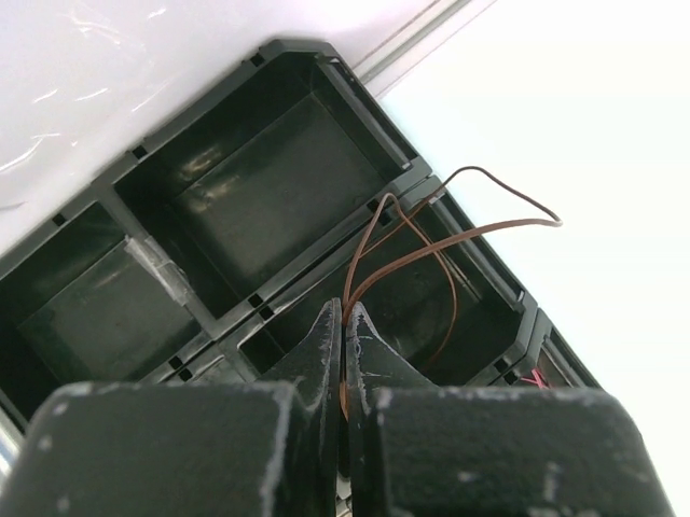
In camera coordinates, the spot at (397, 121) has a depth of 32.9 centimetres.
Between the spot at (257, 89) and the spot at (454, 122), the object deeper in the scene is the spot at (454, 122).
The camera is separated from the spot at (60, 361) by 33.1 centimetres.
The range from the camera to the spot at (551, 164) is 32.8 centimetres.
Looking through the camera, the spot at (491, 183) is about 32.9 centimetres away.
